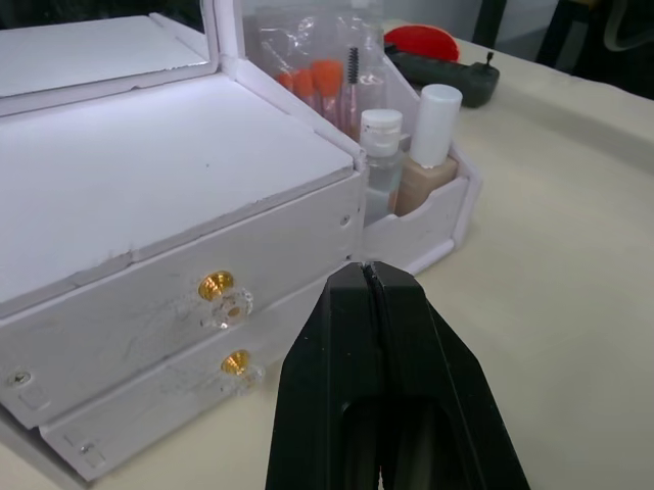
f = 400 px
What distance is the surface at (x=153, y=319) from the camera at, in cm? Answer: I'd say 14.7cm.
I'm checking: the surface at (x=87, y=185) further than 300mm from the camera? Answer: no
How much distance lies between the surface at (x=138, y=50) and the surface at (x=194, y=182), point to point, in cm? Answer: Estimated: 14.1cm.
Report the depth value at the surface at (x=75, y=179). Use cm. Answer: The depth is 16.3cm.
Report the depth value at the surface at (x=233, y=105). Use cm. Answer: It's about 21.3cm away.
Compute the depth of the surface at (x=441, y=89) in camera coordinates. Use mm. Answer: 242mm.
